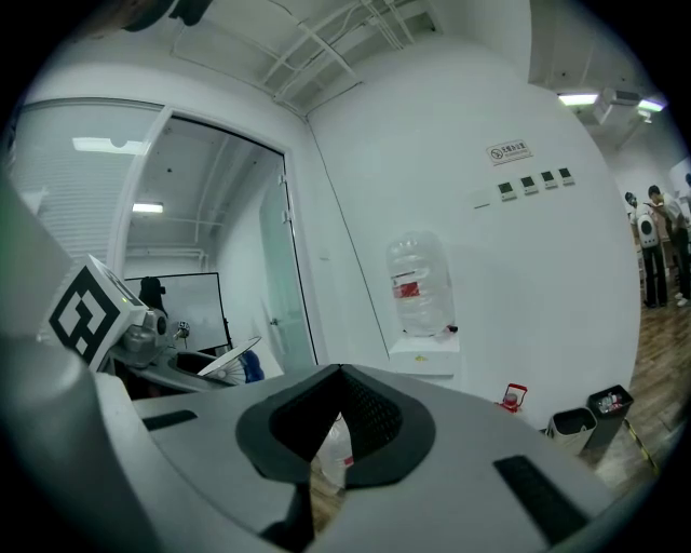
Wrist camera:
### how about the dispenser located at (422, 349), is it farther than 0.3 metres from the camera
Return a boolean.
true

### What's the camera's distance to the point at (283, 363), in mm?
1666 millimetres

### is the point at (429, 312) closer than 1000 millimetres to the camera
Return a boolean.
true

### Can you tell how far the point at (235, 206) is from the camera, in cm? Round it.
237 centimetres

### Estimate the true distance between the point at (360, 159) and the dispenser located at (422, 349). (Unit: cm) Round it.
123 centimetres

